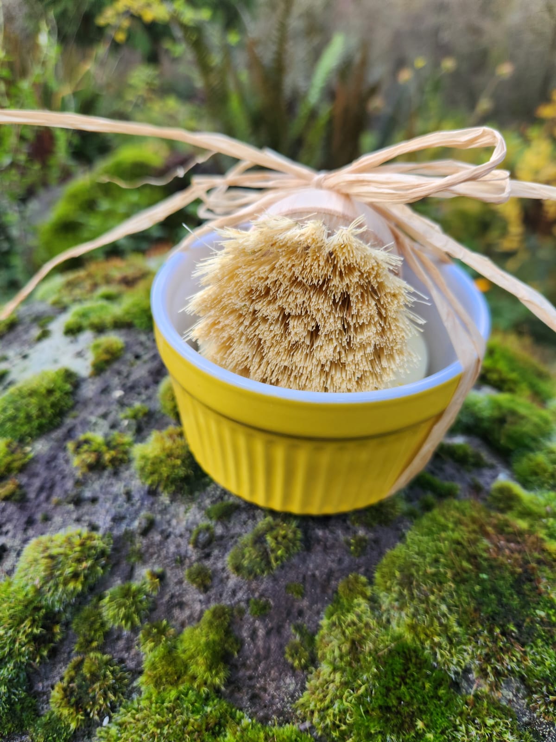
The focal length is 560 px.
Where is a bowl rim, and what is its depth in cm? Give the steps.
Position in the image: (293, 393)
Opposite edges: (162, 336), (459, 363)
Size in the image = sqrt((459 - 162)**2 + (363 - 336)**2) = 298 px
Physical size ~ 7.7 cm
Depth = focal length * physical size / size in the image = 560 * 7.7 / 298 = 14.5 cm
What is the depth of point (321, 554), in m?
0.17
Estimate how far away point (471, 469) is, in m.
0.20
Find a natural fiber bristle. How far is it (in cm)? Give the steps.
Position in the image: (305, 307)
Opposite edges: (202, 285), (416, 329)
Size in the image = sqrt((416 - 202)**2 + (329 - 285)**2) = 218 px
Physical size ~ 5.5 cm
Depth = focal length * physical size / size in the image = 560 * 5.5 / 218 = 14.1 cm
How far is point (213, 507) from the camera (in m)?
0.18
